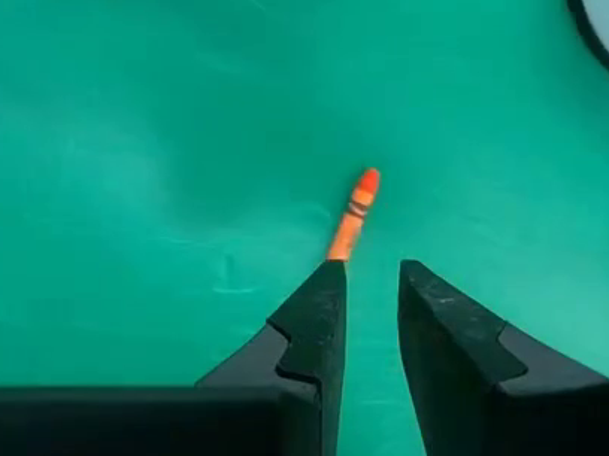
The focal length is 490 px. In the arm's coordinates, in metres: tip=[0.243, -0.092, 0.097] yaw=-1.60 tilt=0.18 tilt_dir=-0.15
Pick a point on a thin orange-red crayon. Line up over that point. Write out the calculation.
Thin orange-red crayon: pixel (364, 191)
Spot straight below the gripper: (354, 207)
Gap right in the picture ≈ 0.005 m
Gap up in the picture ≈ 0.006 m
Picture right, in the arm's axes = (cos(yaw), sin(yaw)) = (cos(-1.60), sin(-1.60)) = (-0.029, -1.000)
Picture up, in the arm's axes = (-sin(yaw), cos(yaw)) = (1.000, -0.029)
Move = gap right * picture right + gap up * picture up = 0.005 * (-0.029, -1.000) + 0.006 * (1.000, -0.029) = (0.006, -0.005) m
Goal = tip + move = (0.243, -0.092) + (0.006, -0.005) = (0.249, -0.097) m
Distance to move = sqrt(0.006^2 + (-0.005)^2) = 0.008 m
Lined up before moving (within 0.02 m)? 0.008 < 0.02, so yes
